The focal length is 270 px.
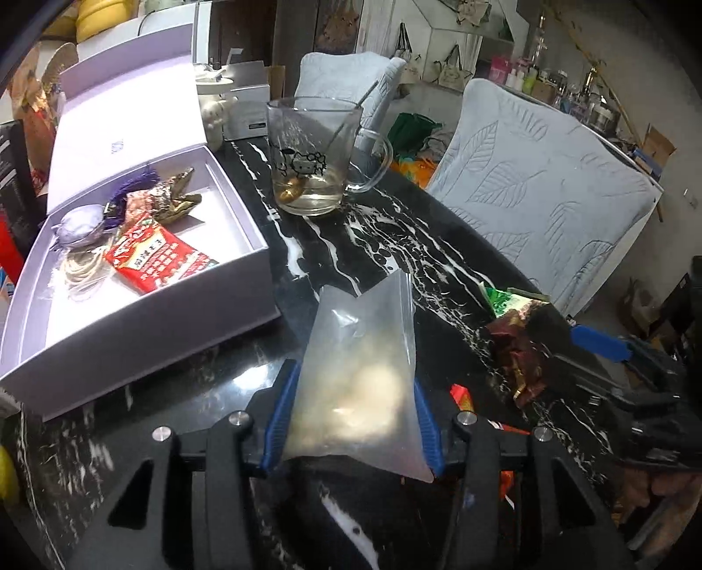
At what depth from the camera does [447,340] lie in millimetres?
180

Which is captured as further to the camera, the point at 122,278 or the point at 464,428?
the point at 122,278

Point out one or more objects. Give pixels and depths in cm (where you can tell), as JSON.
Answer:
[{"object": "black marble table", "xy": [351, 246], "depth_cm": 23.4}, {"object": "open lilac box", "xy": [246, 281], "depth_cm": 13.9}, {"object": "clear plastic bag", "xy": [360, 373]}, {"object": "red packet", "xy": [154, 259], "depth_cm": 16.8}, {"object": "glass mug", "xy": [312, 158]}]

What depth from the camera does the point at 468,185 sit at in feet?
1.581

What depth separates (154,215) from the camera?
0.194 metres

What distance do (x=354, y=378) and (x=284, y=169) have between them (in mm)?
196

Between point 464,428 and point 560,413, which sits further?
point 560,413

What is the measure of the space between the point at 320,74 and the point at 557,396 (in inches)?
36.55

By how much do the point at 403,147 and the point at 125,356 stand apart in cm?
213.3

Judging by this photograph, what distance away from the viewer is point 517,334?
15.5cm

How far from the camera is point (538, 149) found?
0.368 metres

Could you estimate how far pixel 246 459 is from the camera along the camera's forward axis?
0.063 meters

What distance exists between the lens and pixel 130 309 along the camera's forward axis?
0.100 metres

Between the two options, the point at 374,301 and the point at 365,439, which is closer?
the point at 365,439

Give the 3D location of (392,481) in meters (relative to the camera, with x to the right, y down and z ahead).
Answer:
(0.023, 0.097, 0.116)

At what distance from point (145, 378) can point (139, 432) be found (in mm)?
36

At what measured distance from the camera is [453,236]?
270 mm

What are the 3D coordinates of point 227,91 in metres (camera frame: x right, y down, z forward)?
(-0.185, -0.312, 0.291)
